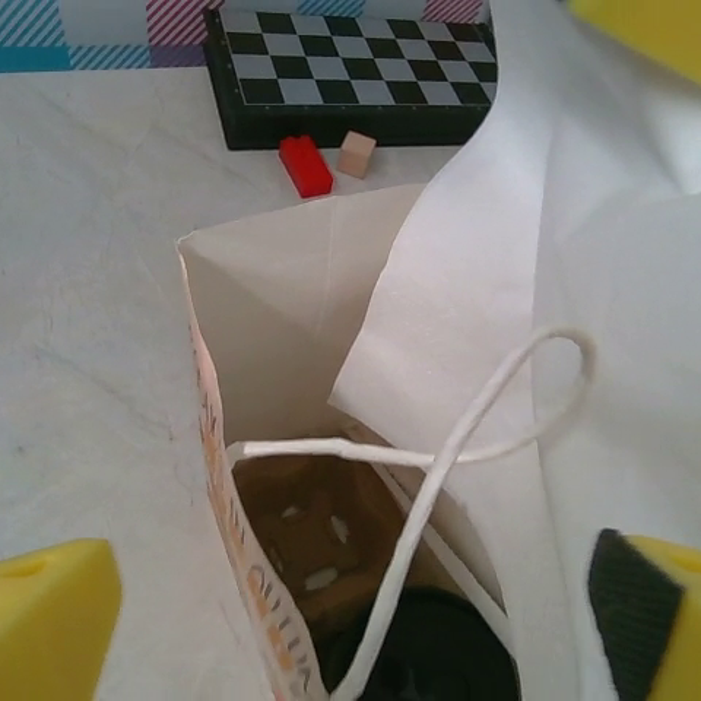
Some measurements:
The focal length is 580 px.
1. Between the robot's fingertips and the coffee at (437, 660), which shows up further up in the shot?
the robot's fingertips
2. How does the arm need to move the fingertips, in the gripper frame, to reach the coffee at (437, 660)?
3.8 centimeters right / 16.6 centimeters down / 10.2 centimeters forward
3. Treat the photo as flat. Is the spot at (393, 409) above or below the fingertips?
above
